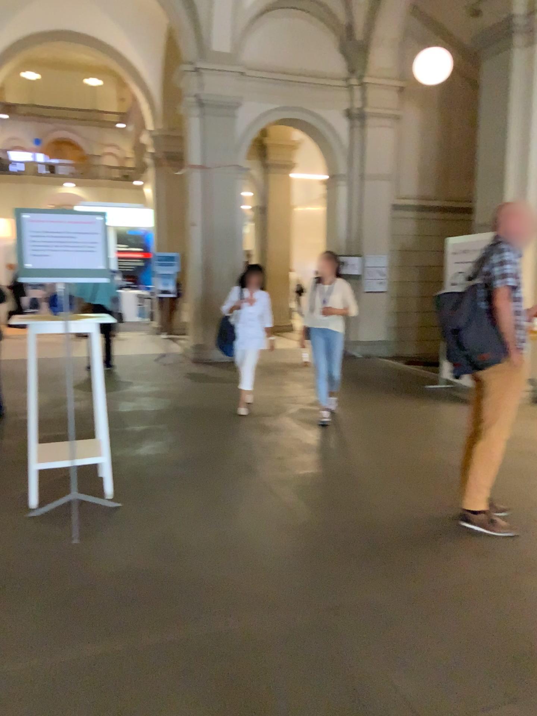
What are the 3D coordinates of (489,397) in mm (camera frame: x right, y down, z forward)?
(1246, 234, 3357)

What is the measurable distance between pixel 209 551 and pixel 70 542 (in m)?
0.78

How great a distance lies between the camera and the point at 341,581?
9.28ft

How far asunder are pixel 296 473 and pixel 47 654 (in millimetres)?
2341

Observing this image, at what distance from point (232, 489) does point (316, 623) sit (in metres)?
1.60

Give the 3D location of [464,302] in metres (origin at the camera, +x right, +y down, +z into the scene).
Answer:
(1.05, -0.29, 3.19)

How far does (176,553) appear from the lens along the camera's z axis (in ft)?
10.2

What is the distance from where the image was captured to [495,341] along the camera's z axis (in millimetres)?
3217

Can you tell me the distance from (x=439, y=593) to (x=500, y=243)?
192 centimetres

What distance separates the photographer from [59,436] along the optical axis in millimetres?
4512

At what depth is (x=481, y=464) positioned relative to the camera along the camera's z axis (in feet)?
11.3

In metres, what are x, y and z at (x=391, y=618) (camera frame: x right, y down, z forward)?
(0.52, 1.12, 2.54)

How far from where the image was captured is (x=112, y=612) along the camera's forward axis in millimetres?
2562

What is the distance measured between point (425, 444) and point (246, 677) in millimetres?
3176

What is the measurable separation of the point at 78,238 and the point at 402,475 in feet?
8.93

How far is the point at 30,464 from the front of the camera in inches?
143

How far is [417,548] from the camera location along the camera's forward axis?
318 cm

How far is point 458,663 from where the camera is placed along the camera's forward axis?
7.37 ft
